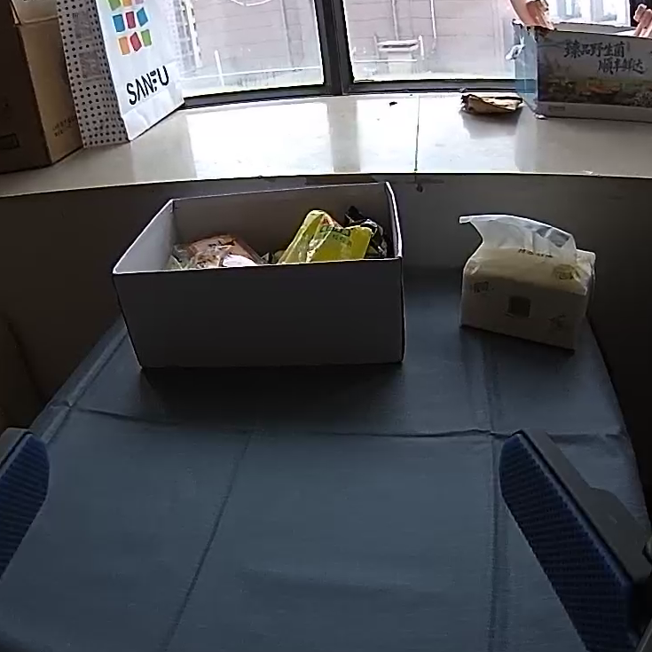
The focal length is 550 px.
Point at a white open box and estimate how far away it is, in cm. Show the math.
Pixel: (265, 299)
Edge pixels: (114, 287), (403, 269)
Size in the image = sqrt((403 - 114)^2 + (287 - 269)^2) = 290 px
Actual size: about 28.8 cm
Distance from the camera = focal length * actual size / size in the image = 550 * 28.8 / 290 = 54.6 cm
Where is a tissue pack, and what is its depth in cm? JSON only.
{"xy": [527, 283], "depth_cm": 50.6}
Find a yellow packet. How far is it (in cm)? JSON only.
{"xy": [323, 239], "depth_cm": 58.6}
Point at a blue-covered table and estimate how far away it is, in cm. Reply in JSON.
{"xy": [305, 552], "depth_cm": 36.6}
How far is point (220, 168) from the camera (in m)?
0.776
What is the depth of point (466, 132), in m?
0.795
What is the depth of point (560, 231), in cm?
47.0
